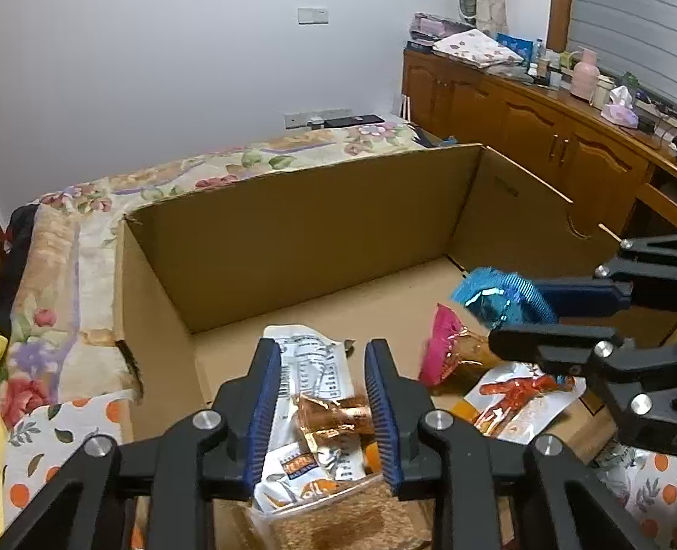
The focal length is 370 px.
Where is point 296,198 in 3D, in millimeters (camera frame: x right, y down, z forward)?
(-30, -54, 256)

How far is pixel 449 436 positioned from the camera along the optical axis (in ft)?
0.242

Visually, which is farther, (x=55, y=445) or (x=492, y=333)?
(x=55, y=445)

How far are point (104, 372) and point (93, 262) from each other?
0.351 m

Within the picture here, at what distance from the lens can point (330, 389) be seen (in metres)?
0.243

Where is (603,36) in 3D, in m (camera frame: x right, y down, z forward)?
(1.293, -1.107, 1.126)

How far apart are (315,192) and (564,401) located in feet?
0.796

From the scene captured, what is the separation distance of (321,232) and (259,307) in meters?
0.082

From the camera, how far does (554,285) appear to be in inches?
5.61

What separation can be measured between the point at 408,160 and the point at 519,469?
0.822 ft

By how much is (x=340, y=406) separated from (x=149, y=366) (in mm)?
117

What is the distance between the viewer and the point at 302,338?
0.879 feet

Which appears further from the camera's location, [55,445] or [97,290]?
[97,290]

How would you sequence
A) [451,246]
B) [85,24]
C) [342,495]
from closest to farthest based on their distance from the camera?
[342,495]
[451,246]
[85,24]

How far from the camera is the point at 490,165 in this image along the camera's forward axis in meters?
0.300

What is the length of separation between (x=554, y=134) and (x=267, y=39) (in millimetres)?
1422

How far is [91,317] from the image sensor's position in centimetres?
60.1

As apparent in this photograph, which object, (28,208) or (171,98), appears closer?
(28,208)

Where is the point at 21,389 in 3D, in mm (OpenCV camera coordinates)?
(-489, 188, 393)

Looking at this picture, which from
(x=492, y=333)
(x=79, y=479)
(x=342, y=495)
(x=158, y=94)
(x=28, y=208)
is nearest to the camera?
(x=79, y=479)

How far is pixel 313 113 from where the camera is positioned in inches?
76.81

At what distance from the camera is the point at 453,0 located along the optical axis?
1.750 meters

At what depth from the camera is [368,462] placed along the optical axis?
0.203 m
